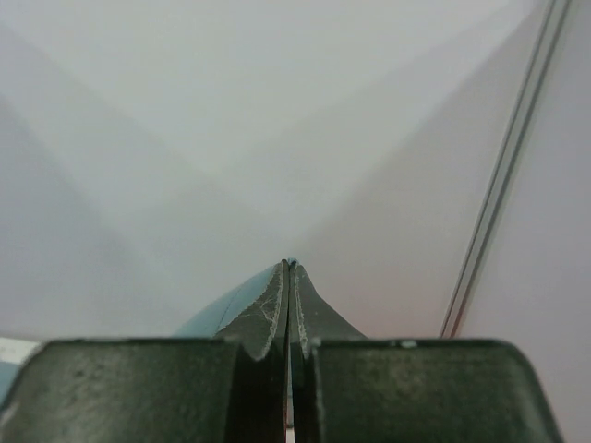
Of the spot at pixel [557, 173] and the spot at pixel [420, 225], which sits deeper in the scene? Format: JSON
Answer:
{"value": "spot at pixel [420, 225]"}
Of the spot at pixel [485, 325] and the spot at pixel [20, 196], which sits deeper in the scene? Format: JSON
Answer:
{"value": "spot at pixel [20, 196]"}
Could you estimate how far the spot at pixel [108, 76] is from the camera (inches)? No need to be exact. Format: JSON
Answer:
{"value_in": 26}
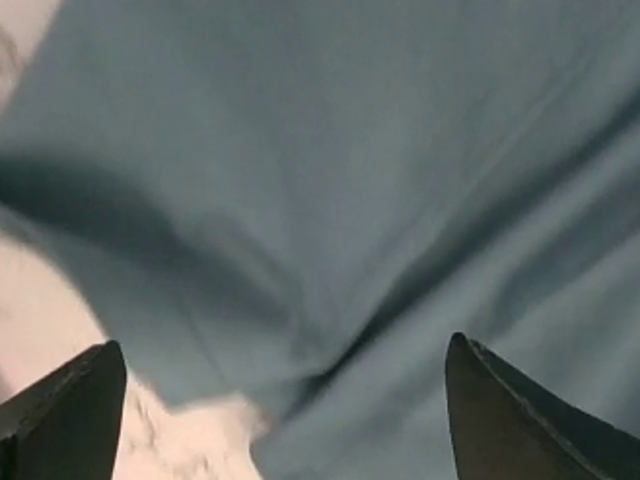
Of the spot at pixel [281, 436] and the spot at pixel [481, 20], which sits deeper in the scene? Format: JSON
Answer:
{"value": "spot at pixel [281, 436]"}
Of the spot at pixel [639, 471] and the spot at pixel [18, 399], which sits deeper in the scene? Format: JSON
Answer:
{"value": "spot at pixel [18, 399]"}
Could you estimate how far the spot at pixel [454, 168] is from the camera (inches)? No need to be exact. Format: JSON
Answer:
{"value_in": 9}
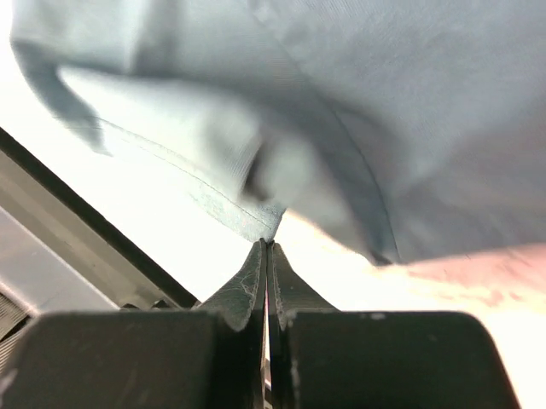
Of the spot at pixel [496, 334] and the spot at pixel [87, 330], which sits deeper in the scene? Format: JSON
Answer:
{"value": "spot at pixel [496, 334]"}
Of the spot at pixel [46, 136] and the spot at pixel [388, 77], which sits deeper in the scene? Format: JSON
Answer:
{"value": "spot at pixel [46, 136]"}
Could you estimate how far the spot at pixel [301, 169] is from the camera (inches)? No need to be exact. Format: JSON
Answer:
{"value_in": 5}
